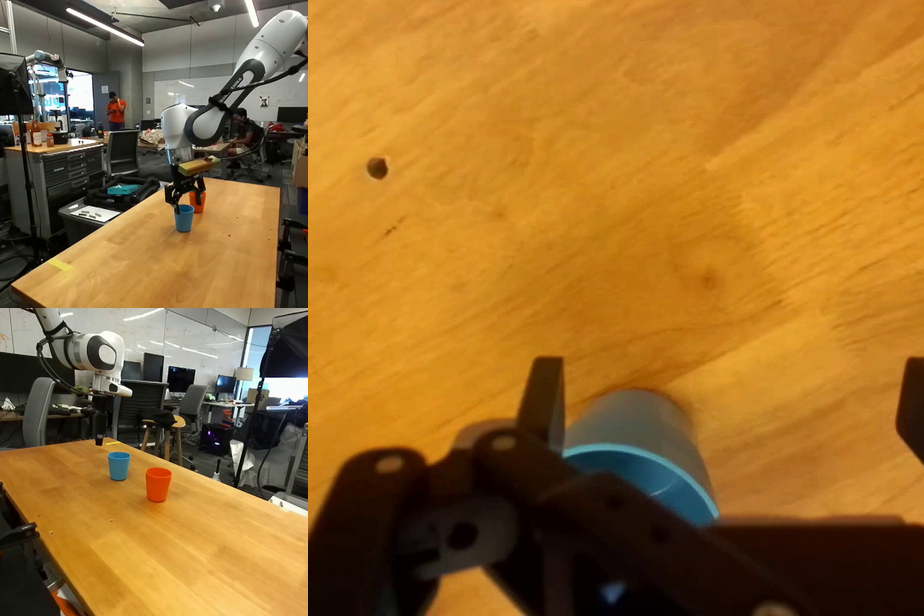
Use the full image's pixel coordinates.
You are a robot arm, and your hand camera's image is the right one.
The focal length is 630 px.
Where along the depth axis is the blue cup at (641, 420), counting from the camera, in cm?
It's 24.0 cm away.
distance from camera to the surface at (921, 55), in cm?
The surface at (921, 55) sits about 23.9 cm away.
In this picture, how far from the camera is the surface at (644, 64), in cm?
Close to 25.2 cm.
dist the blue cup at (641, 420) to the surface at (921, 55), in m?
~0.176 m
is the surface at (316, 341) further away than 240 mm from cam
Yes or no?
Yes
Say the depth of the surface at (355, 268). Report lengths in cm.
Depth: 28.6 cm.
